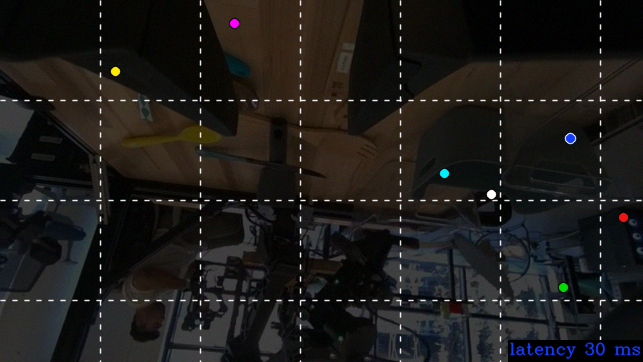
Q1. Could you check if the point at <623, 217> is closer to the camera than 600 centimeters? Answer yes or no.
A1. yes

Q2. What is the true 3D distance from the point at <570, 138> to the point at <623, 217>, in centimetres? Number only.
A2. 350.0

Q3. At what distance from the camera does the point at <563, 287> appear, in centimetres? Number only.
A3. 376.8

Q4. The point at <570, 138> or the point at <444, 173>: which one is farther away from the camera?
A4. point at <444, 173>

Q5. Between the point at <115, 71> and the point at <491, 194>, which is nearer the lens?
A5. point at <115, 71>

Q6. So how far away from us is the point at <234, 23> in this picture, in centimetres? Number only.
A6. 30.1

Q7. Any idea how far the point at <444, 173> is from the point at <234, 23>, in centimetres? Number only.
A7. 34.2

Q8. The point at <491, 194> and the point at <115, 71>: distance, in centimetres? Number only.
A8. 64.6

